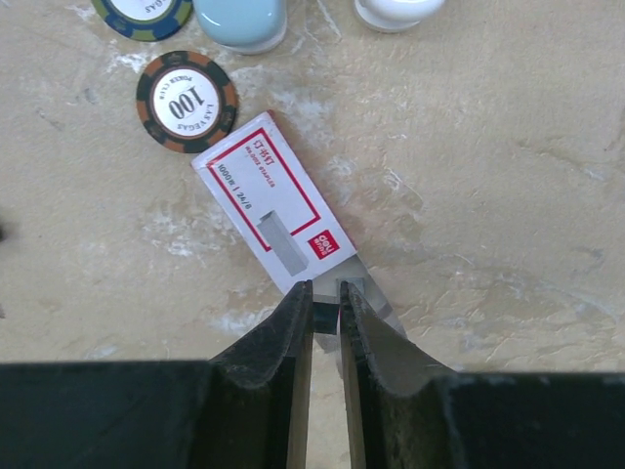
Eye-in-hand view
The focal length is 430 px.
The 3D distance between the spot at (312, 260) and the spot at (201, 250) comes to 2 inches.
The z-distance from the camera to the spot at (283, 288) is 7 inches.
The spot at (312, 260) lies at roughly 7 inches from the camera.
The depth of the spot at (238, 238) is 7 inches.
